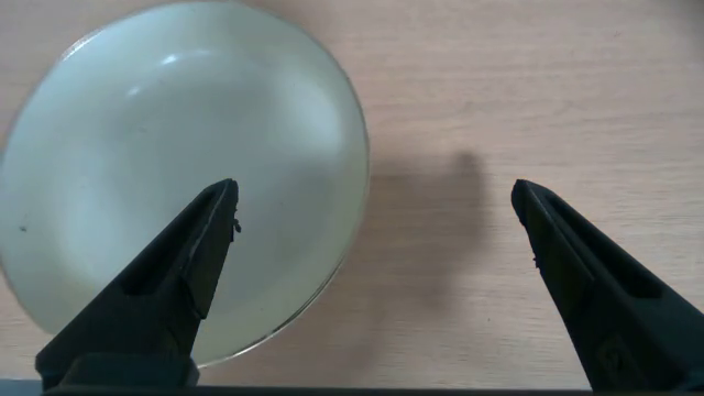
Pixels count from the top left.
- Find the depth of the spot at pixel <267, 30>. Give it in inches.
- 6.3 in
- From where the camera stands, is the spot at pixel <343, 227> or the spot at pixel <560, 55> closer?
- the spot at pixel <343, 227>
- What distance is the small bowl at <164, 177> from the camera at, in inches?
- 6.6 in
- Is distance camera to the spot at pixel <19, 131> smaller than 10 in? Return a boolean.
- true
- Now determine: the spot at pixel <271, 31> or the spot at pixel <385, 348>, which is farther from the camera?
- the spot at pixel <271, 31>
